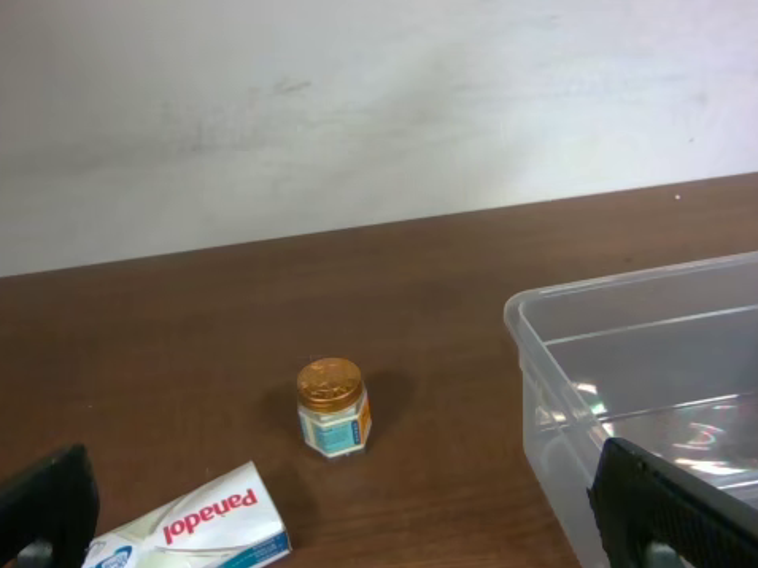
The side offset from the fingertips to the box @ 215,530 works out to 6.6 centimetres to the left.
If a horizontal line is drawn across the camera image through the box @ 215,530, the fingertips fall above it.
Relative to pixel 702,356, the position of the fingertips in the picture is lower.
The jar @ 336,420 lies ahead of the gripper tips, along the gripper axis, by 17.0 centimetres.
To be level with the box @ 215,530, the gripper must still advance 10.7 centimetres.
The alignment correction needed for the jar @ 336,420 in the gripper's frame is 0.7 centimetres to the left and 13.5 centimetres down.
